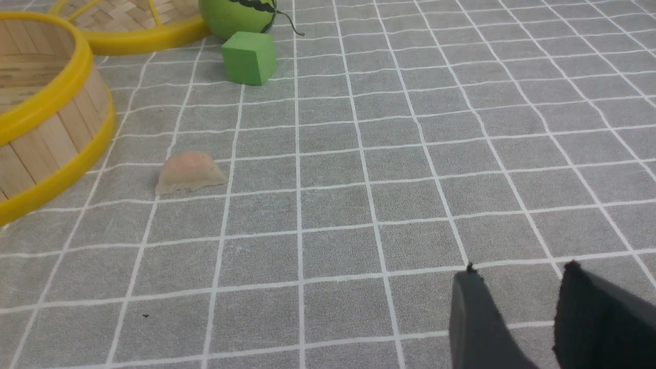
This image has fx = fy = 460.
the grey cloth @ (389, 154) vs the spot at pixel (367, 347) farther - The grey cloth @ (389, 154)
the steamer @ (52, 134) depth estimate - 30.6 cm
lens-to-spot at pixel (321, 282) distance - 25.9 cm
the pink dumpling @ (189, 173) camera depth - 33.1 cm
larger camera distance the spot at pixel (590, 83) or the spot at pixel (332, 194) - The spot at pixel (590, 83)
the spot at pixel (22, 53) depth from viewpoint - 41.6 cm
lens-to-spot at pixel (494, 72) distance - 41.8 cm
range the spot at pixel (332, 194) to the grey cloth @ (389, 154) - 5.9 cm
